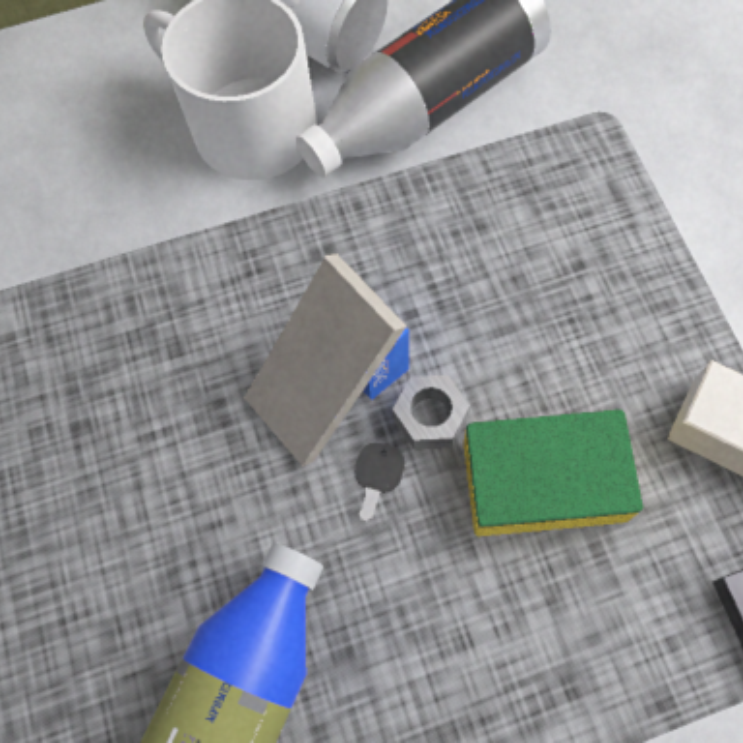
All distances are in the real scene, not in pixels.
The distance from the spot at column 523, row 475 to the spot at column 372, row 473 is 3.5in.
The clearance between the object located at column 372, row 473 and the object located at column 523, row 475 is 1.4in.
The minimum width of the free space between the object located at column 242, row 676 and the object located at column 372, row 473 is 1.5in.
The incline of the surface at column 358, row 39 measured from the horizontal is 90°.
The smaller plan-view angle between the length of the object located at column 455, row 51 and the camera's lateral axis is 40°.
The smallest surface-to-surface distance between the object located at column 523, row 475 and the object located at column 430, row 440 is 0.2in.
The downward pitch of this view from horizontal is 69°.
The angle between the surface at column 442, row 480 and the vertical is 90°.
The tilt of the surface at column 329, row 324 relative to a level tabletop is 50°.
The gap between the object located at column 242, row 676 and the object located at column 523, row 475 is 3.3in.
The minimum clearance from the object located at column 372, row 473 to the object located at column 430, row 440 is 0.3in.
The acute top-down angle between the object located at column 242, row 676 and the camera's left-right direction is 66°.
